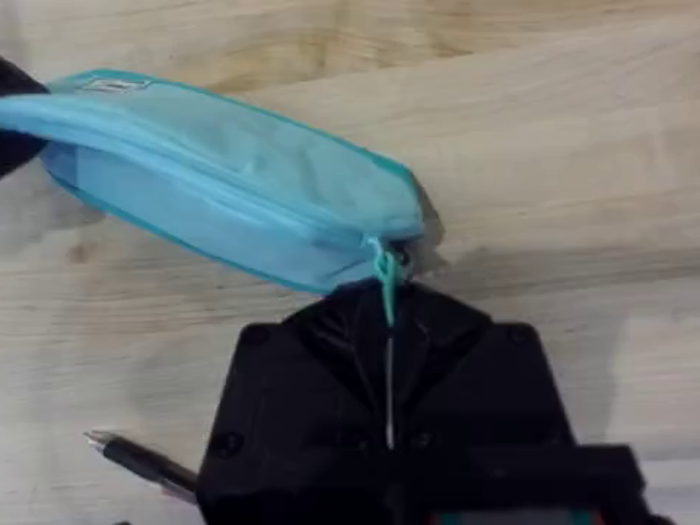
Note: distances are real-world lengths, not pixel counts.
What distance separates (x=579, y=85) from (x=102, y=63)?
287 millimetres

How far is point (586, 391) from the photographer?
0.872 feet

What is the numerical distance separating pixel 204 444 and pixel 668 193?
284mm

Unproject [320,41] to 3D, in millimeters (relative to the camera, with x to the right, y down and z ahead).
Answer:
(-17, -130, 314)

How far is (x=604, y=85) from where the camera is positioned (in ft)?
0.909

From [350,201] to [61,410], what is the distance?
0.738ft

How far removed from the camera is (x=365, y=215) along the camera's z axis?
225 mm

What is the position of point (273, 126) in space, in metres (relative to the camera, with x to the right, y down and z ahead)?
(-0.034, -0.062, 0.244)

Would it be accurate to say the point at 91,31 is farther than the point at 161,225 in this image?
Yes

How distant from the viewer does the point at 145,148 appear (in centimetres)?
22.5

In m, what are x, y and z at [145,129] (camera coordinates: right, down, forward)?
(-0.084, -0.055, 0.224)

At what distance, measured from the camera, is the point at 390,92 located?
0.302 m

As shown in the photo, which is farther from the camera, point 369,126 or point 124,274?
point 124,274

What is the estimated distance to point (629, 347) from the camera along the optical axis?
26.3 centimetres

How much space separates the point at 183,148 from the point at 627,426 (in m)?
0.248

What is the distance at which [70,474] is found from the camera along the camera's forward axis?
320 mm

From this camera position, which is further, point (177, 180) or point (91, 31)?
point (91, 31)

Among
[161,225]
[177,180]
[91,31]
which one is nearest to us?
[177,180]

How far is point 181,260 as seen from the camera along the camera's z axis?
0.319 m

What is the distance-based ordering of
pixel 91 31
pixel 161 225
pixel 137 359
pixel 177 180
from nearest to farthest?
pixel 177 180 → pixel 161 225 → pixel 137 359 → pixel 91 31

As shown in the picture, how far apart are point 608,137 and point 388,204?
0.441 ft

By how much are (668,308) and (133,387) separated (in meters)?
0.295

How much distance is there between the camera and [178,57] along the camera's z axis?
33.2 centimetres
